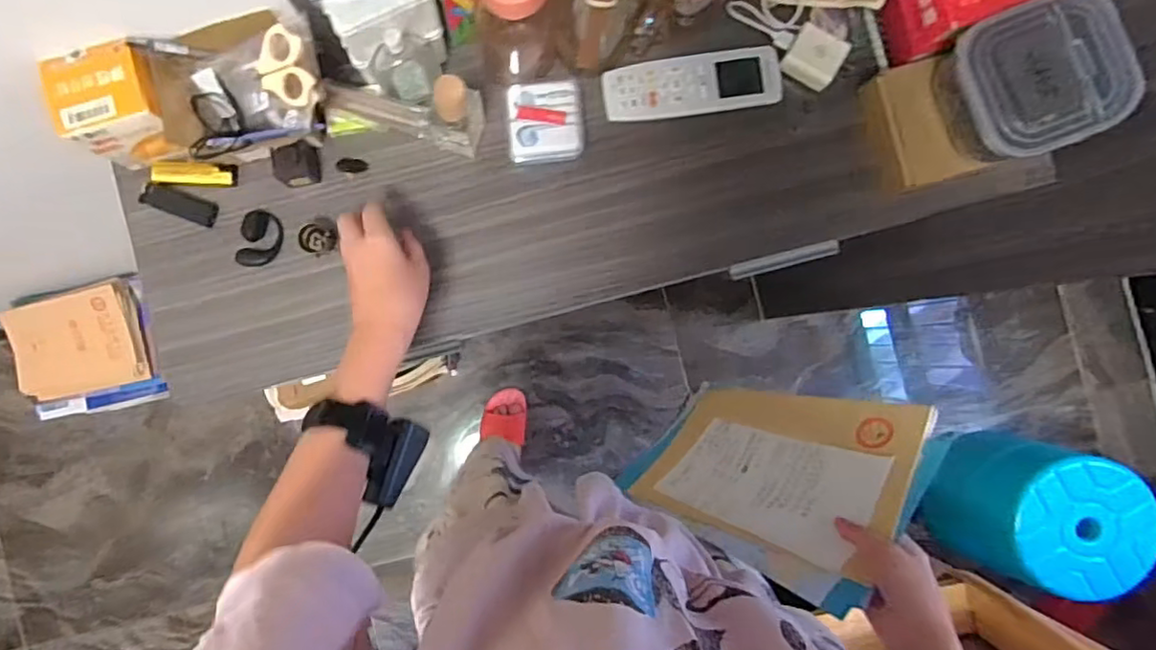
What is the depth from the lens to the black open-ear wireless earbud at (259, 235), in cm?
59.9
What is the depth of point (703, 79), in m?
0.56
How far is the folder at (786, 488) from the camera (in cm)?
65.2
